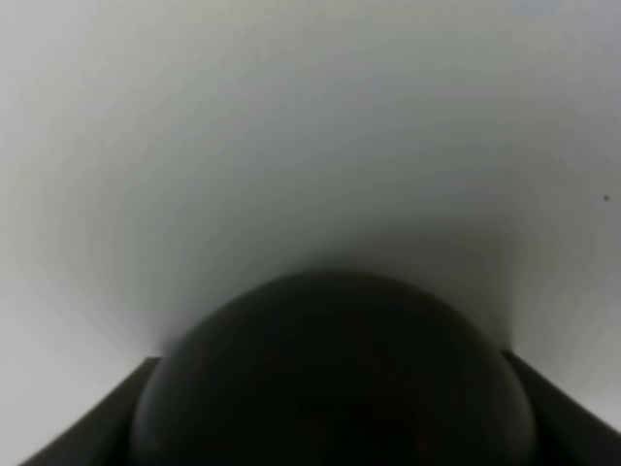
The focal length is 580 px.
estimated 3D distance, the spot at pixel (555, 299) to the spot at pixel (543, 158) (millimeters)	34
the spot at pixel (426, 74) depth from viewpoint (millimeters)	95
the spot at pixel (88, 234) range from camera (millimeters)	111
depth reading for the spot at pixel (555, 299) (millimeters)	123
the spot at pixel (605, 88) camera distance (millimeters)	97
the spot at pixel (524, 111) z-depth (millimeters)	98
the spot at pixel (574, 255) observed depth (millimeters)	116
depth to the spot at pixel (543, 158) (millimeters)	104
